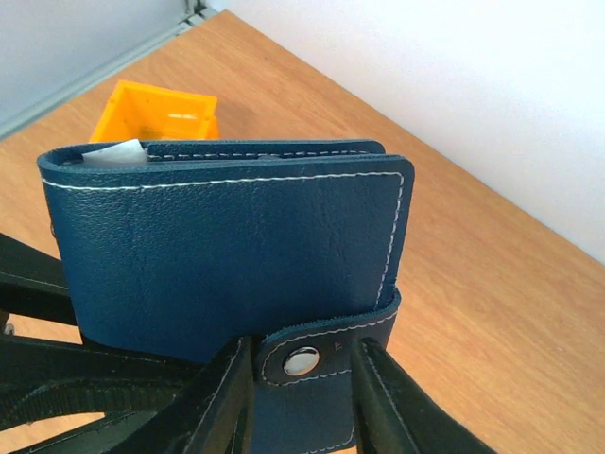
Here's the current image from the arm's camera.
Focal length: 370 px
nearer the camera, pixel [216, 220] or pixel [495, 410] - Pixel [216, 220]
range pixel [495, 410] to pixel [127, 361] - 45 cm
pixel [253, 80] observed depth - 58 cm
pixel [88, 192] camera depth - 7 cm
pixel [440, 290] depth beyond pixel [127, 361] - 38 cm
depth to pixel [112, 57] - 60 cm
